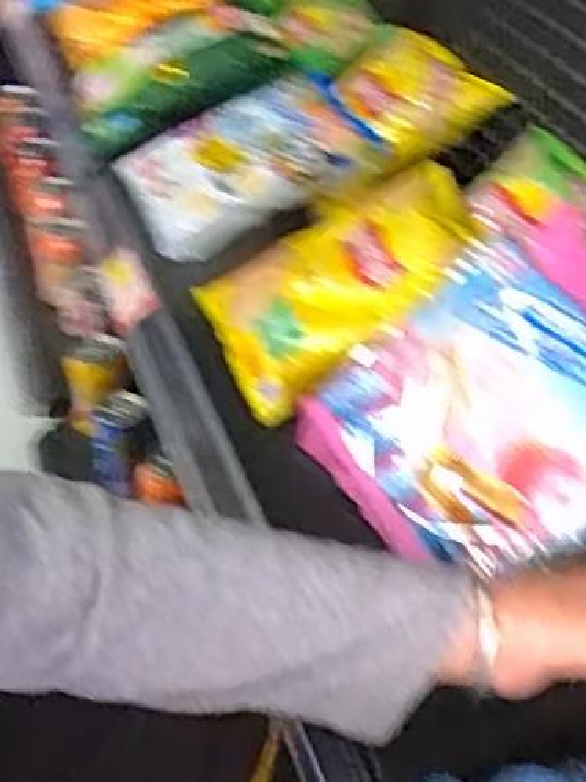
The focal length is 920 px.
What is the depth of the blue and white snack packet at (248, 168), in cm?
87.4
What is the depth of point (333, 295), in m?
0.705
